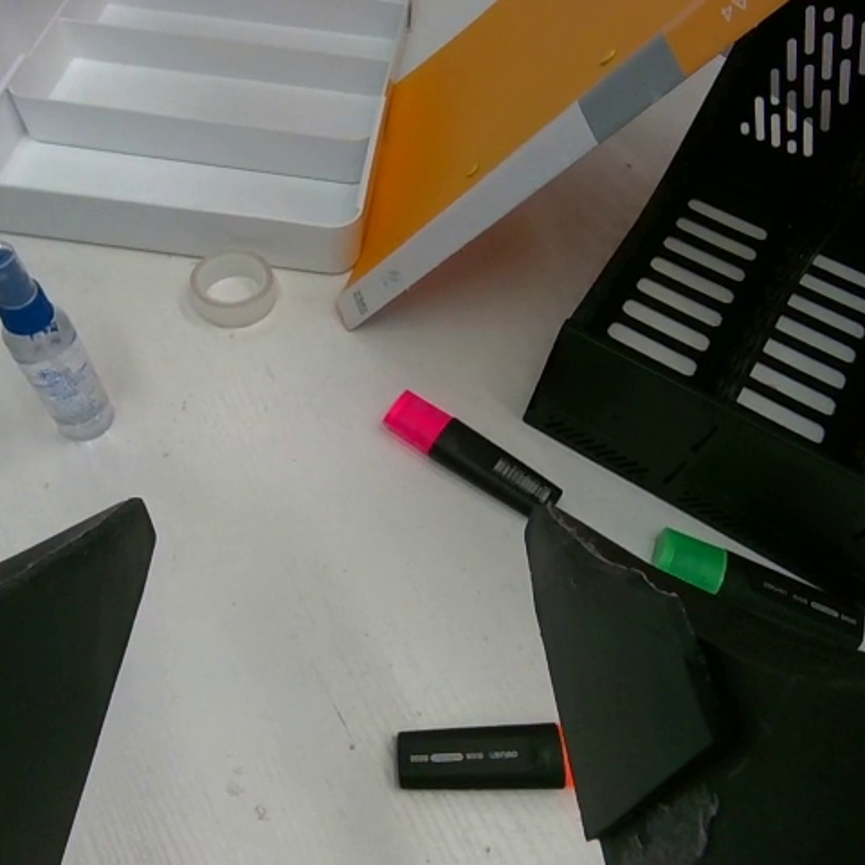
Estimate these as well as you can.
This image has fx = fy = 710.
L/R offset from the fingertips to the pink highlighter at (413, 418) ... 3.0 cm to the right
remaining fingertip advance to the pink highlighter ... 17.8 cm
